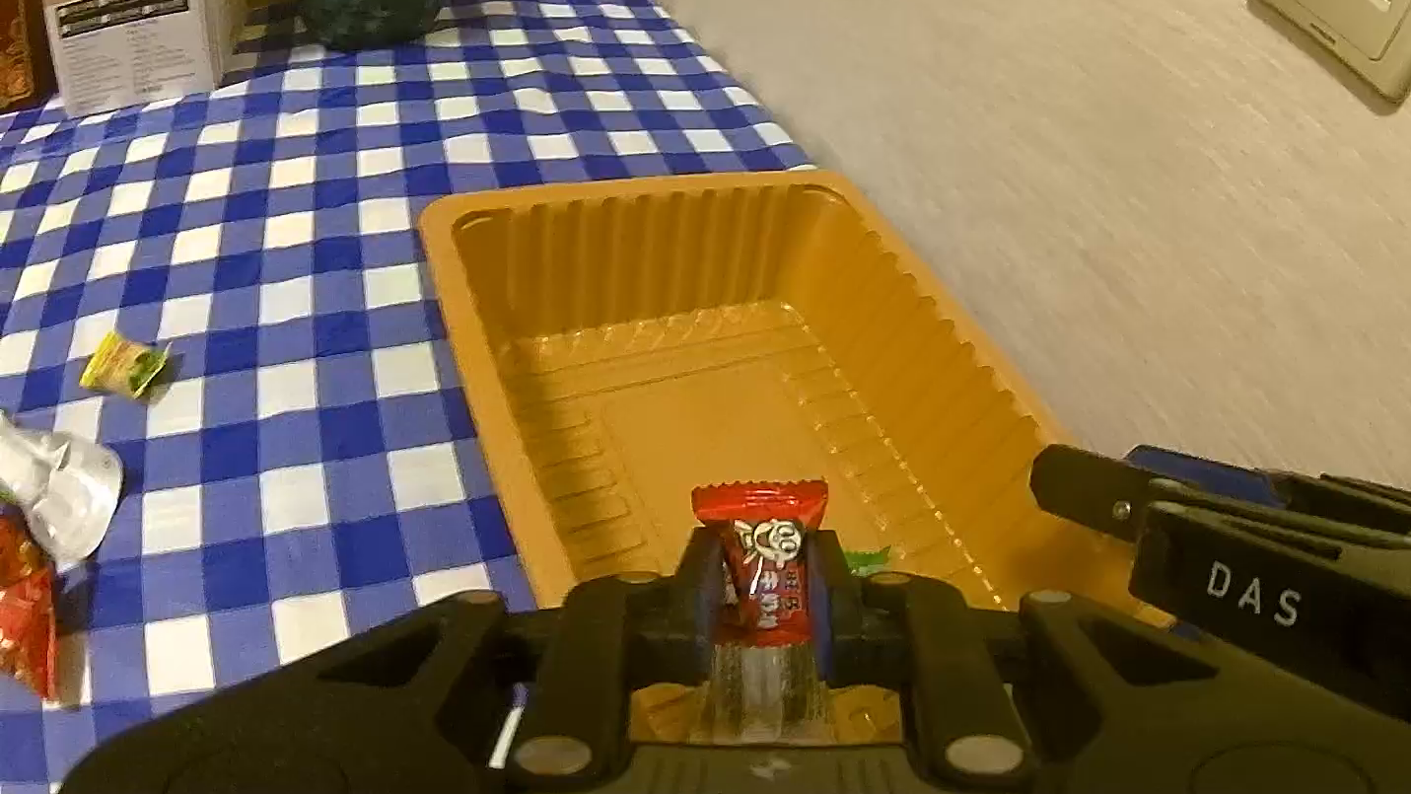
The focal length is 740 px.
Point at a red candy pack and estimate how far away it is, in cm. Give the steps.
Pixel: (764, 523)
Edges: (759, 483), (763, 646)
Size in pixels = √((763 - 759)² + (646 - 483)²) = 163 px
True size ≈ 3.2 cm
Depth = focal length · true size / size in pixels = 740 · 3.2 / 163 = 14.5 cm
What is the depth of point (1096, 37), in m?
0.312
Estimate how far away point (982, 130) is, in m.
0.387
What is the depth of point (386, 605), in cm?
22.0
